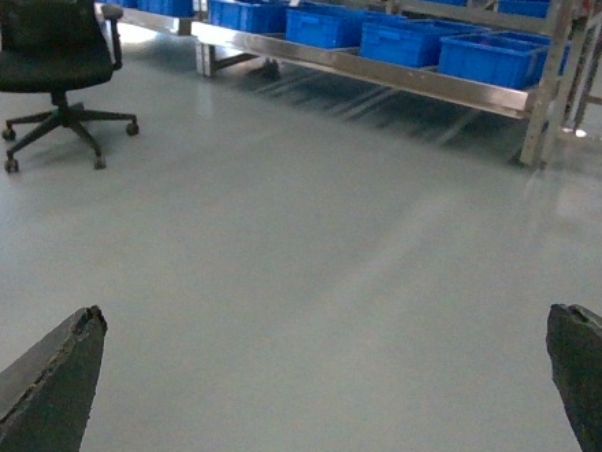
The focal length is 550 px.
Can you tell how far the spot at pixel (73, 114) is from the camera? Report lengths in feet.
Answer:
7.7 ft or so.
Need depth of the spot at pixel (584, 0) from the camera. Report lengths in feet.
Answer:
Looks like 6.8 ft.
How far into the scene is the spot at pixel (8, 143), counting from the camera? Report lengths in feet.
Answer:
The depth is 8.0 ft.
If I'm looking through this camera, how far away is the spot at pixel (417, 69)? Report lengths in feet.
Answer:
Roughly 7.8 ft from the viewpoint.
Compute the depth of the spot at pixel (527, 100) in camera coordinates. Report lengths in feet.
Answer:
Roughly 7.1 ft.
ok so the spot at pixel (25, 403) and the spot at pixel (567, 354), which one is further away from the camera in this shot
Answer:
Looks like the spot at pixel (567, 354).
